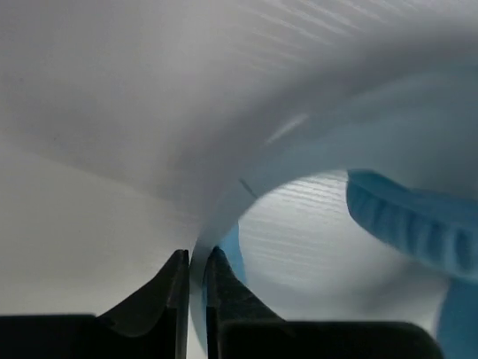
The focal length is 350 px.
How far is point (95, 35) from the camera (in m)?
0.12
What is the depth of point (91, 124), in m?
0.14
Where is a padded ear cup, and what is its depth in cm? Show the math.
Location: (444, 230)
Opposite edges: (411, 255), (430, 192)
Size in the image = √((430 − 411)² + (255 − 192)²) = 66 px
True size ≈ 2.9 cm
Distance = focal length × true size / size in the image = 350 × 2.9 / 66 = 15.4 cm
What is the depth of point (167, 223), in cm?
17.2
